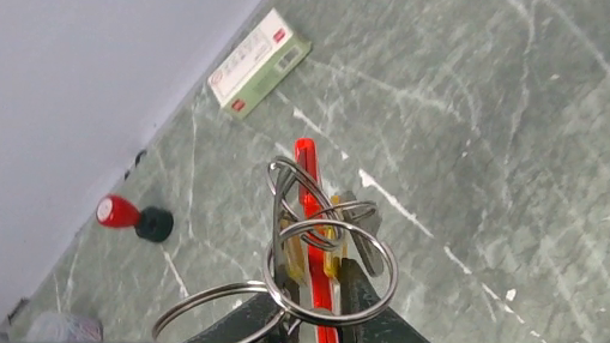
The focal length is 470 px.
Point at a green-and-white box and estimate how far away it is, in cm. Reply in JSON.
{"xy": [271, 49], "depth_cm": 49.0}
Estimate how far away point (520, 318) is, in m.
0.336
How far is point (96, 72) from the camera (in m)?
0.538
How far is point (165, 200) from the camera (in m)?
0.561
